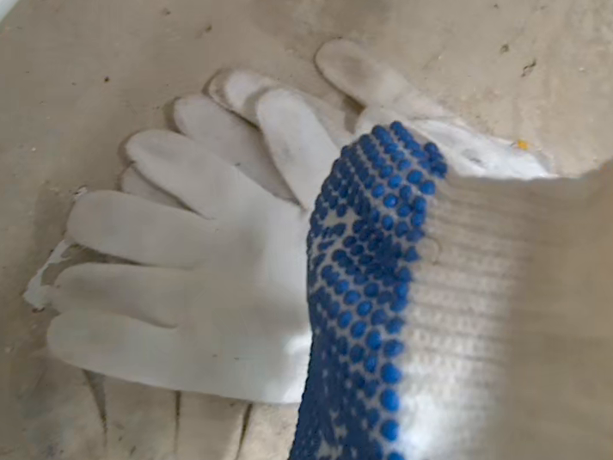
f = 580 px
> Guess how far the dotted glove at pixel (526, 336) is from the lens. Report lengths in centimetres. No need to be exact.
9 centimetres.
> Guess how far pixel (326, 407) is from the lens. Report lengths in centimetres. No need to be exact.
11 centimetres.
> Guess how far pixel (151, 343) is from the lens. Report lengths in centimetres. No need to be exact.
29 centimetres.
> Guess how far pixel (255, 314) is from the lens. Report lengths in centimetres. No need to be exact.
30 centimetres.
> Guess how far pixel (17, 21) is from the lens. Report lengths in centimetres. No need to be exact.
35 centimetres.
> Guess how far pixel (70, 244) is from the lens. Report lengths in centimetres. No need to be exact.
33 centimetres.
